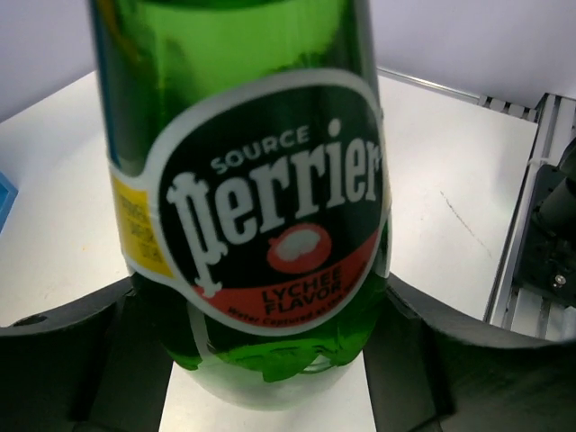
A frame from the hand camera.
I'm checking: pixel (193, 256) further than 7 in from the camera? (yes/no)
No
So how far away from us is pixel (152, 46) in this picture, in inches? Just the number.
2.4
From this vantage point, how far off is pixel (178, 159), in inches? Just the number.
2.5
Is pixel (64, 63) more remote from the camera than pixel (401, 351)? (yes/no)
Yes
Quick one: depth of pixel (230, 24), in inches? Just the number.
2.3
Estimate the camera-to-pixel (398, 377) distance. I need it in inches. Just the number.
3.6
